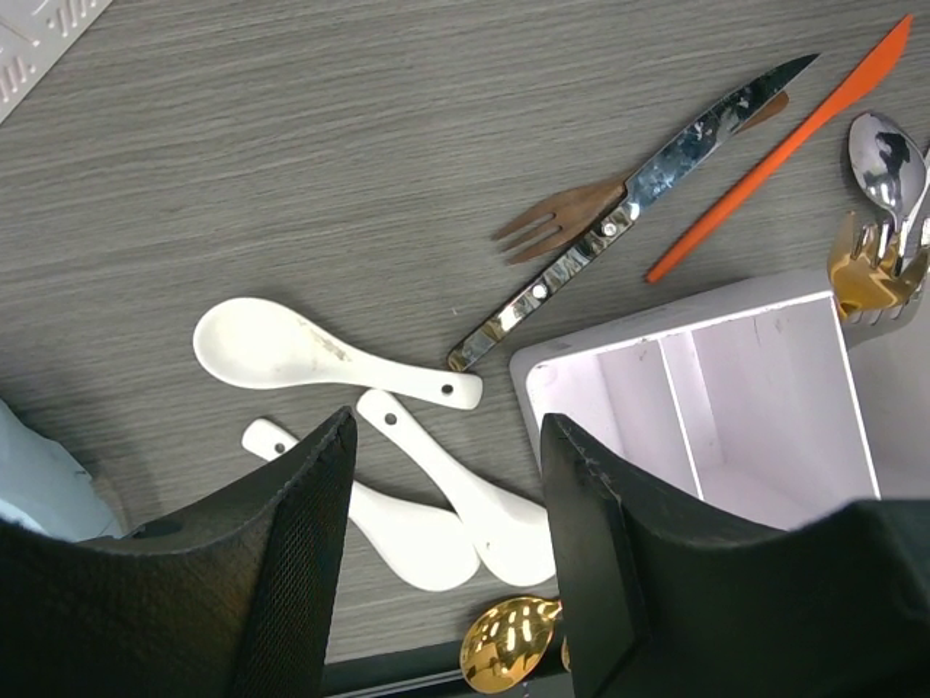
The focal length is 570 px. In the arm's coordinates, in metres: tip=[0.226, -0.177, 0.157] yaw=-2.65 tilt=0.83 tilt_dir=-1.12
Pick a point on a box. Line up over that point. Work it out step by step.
Box: pixel (721, 388)
Spot straight below the gripper: (444, 376)
Error right in the image ~ 0.135 m
Error up in the image ~ -0.006 m
Image right, in the arm's axes = (cos(yaw), sin(yaw)) = (cos(-2.65), sin(-2.65)) = (-0.882, -0.472)
Image up, in the arm's axes = (-sin(yaw), cos(yaw)) = (0.472, -0.882)
Move = error right * image right + error up * image up = 0.135 * (-0.882, -0.472) + (-0.006) * (0.472, -0.882) = (-0.122, -0.058) m
Goal = tip + move = (0.226, -0.177) + (-0.122, -0.058) = (0.104, -0.235) m
Distance to move = sqrt((-0.122)**2 + (-0.058)**2) = 0.135 m
Already lined up (within 0.02 m)? 0.135 >= 0.02, so no
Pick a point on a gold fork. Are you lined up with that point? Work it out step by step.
Gold fork: pixel (866, 282)
Spot straight below the gripper: (444, 376)
Error right in the image ~ 0.120 m
Error up in the image ~ 0.038 m
Image right, in the arm's axes = (cos(yaw), sin(yaw)) = (cos(-2.65), sin(-2.65)) = (-0.882, -0.472)
Image up, in the arm's axes = (-sin(yaw), cos(yaw)) = (0.472, -0.882)
Move = error right * image right + error up * image up = 0.120 * (-0.882, -0.472) + 0.038 * (0.472, -0.882) = (-0.088, -0.090) m
Goal = tip + move = (0.226, -0.177) + (-0.088, -0.090) = (0.138, -0.267) m
Distance to move = sqrt((-0.088)**2 + (-0.090)**2) = 0.126 m
Lined up (within 0.02 m)? 0.126 >= 0.02, so no
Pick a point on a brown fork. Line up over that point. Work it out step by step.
Brown fork: pixel (567, 214)
Spot straight below the gripper: (444, 376)
Error right in the image ~ 0.061 m
Error up in the image ~ 0.080 m
Image right, in the arm's axes = (cos(yaw), sin(yaw)) = (cos(-2.65), sin(-2.65)) = (-0.882, -0.472)
Image up, in the arm's axes = (-sin(yaw), cos(yaw)) = (0.472, -0.882)
Move = error right * image right + error up * image up = 0.061 * (-0.882, -0.472) + 0.080 * (0.472, -0.882) = (-0.016, -0.099) m
Goal = tip + move = (0.226, -0.177) + (-0.016, -0.099) = (0.210, -0.276) m
Distance to move = sqrt((-0.016)**2 + (-0.099)**2) = 0.100 m
Already lined up (within 0.02 m)? 0.100 >= 0.02, so no
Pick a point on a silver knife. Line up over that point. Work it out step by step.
Silver knife: pixel (686, 151)
Spot straight below the gripper: (444, 376)
Error right in the image ~ 0.118 m
Error up in the image ~ 0.109 m
Image right, in the arm's axes = (cos(yaw), sin(yaw)) = (cos(-2.65), sin(-2.65)) = (-0.882, -0.472)
Image up, in the arm's axes = (-sin(yaw), cos(yaw)) = (0.472, -0.882)
Move = error right * image right + error up * image up = 0.118 * (-0.882, -0.472) + 0.109 * (0.472, -0.882) = (-0.053, -0.152) m
Goal = tip + move = (0.226, -0.177) + (-0.053, -0.152) = (0.173, -0.329) m
Distance to move = sqrt((-0.053)**2 + (-0.152)**2) = 0.161 m
Already lined up (within 0.02 m)? 0.161 >= 0.02, so no
